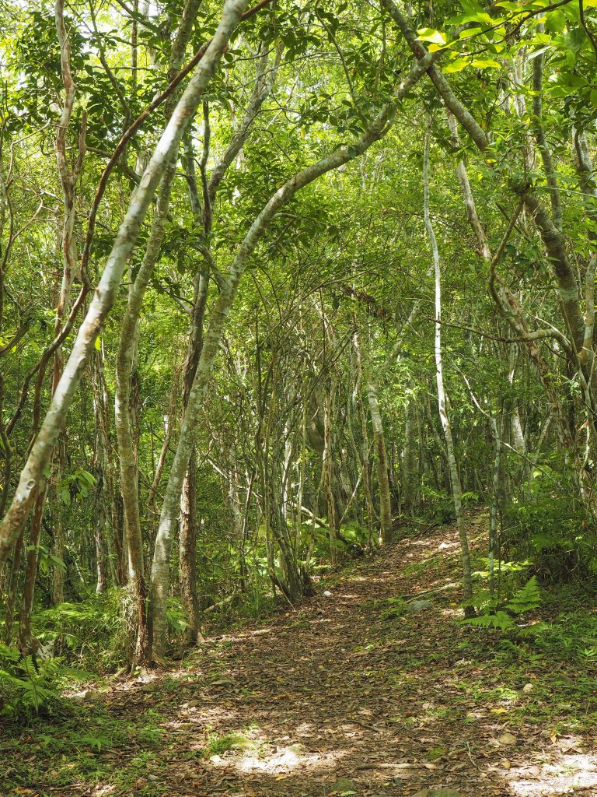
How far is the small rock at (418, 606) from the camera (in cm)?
778.9
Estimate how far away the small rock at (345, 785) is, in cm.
356.2
